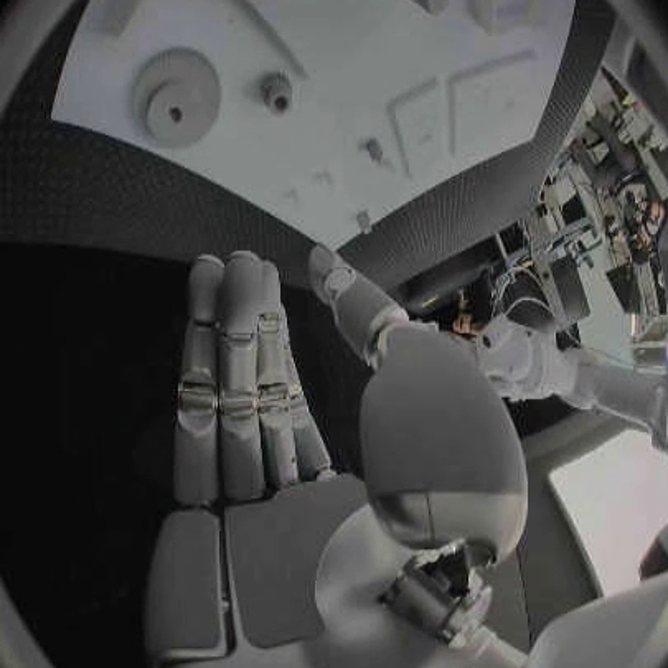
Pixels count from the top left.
<question>Given 30 inches, is pixel x=358, y=249 nearer the camera than that? True or false?</question>
<answer>True</answer>
<question>Give me the direct distance from pixel x=338, y=119 to pixel x=462, y=155. Reply in plain English.</question>
<answer>Roughly 7.8 inches.</answer>
<question>Pixel x=362, y=127 from pixel x=358, y=249, distance? Reply in plain English.</question>
<answer>Around 10.1 inches, point to point.</answer>
